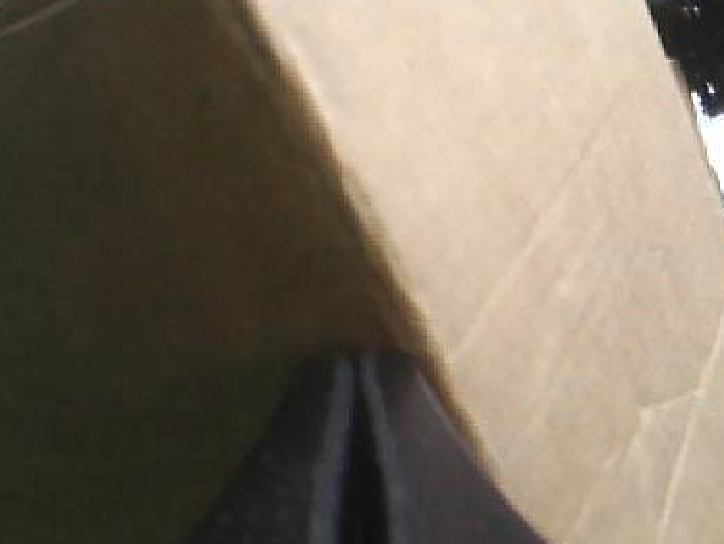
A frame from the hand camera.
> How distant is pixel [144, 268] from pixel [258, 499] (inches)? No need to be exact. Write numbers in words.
two inches
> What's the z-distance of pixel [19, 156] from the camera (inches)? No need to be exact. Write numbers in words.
five inches
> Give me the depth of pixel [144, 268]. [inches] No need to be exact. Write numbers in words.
five inches
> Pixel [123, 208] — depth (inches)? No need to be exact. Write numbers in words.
five inches
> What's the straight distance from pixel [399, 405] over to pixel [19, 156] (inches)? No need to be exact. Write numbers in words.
two inches
